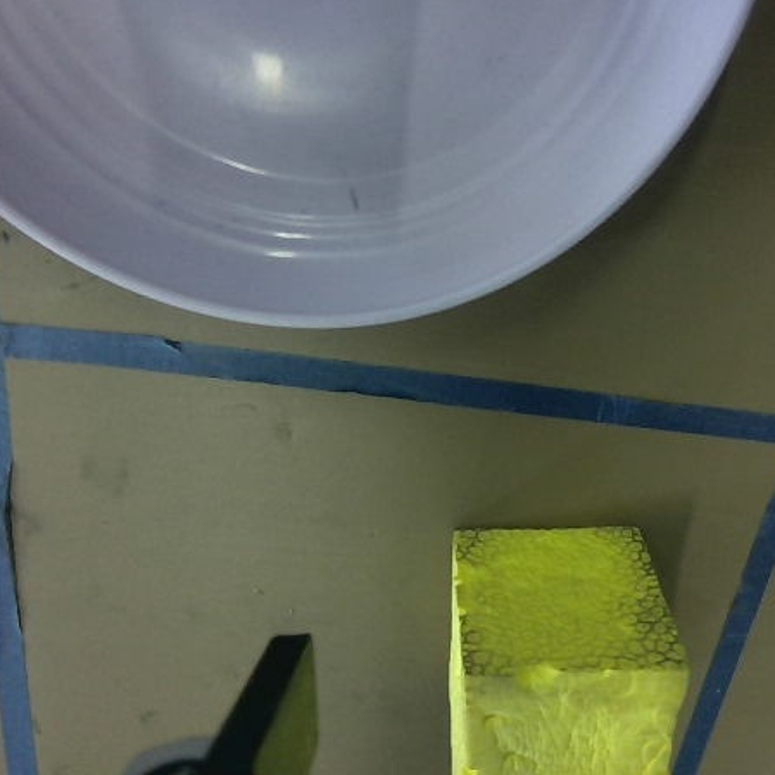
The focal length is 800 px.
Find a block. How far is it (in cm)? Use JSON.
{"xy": [567, 653], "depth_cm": 20.6}
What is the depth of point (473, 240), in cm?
19.7
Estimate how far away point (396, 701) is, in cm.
28.0
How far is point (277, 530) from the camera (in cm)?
24.8
